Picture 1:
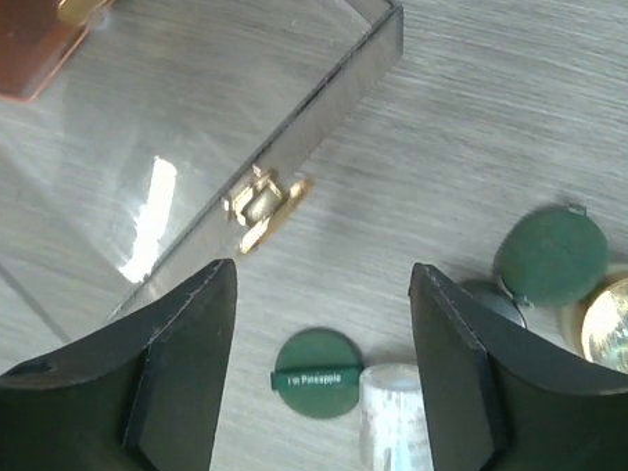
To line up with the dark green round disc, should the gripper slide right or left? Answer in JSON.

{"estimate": "right"}

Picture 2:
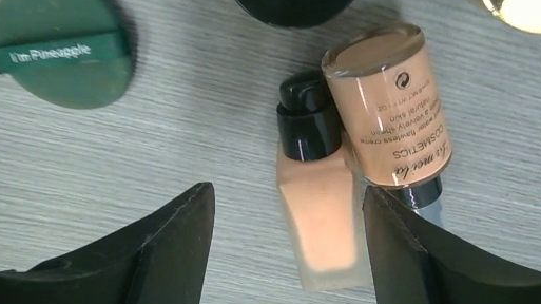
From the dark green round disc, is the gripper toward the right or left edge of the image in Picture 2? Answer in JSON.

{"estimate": "right"}

